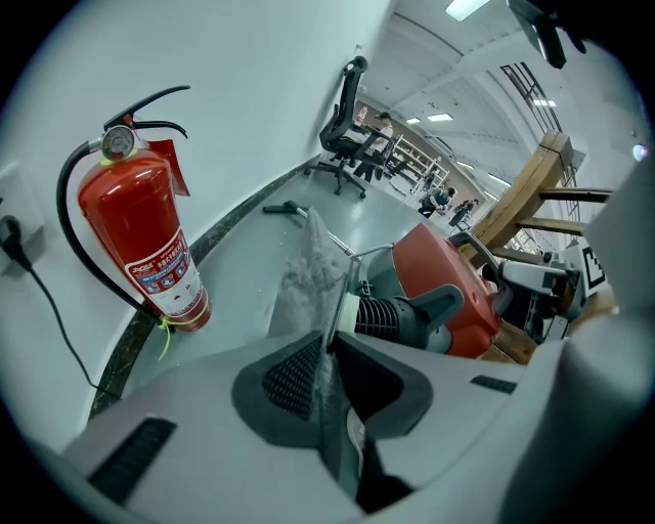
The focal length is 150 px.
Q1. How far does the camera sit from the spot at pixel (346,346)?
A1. 9.0 cm from the camera.

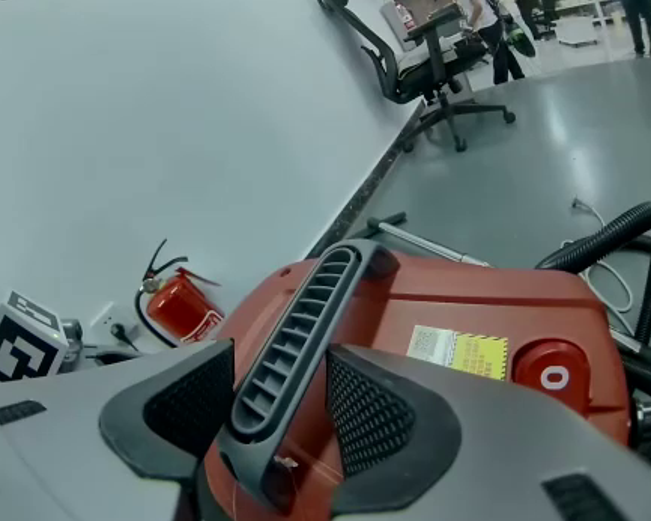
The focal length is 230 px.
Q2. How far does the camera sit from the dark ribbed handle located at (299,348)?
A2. 11.2 cm from the camera.

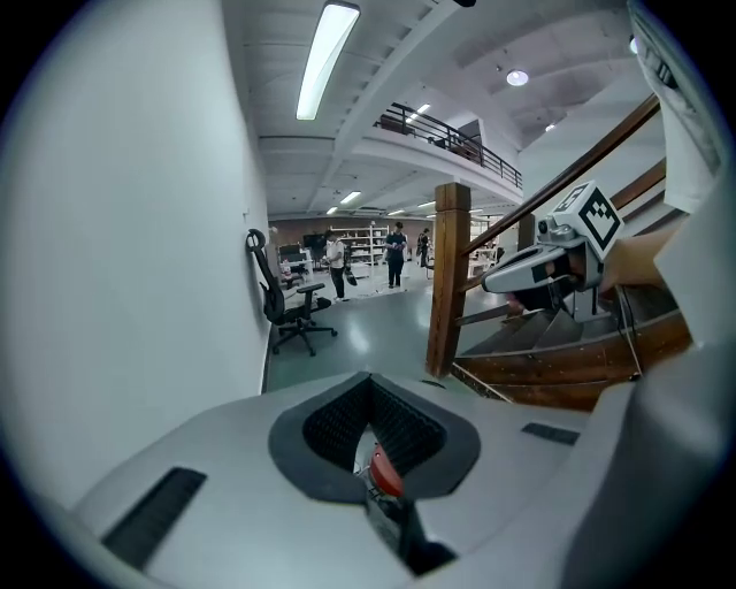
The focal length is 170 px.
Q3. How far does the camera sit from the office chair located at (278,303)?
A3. 134.4 cm from the camera.

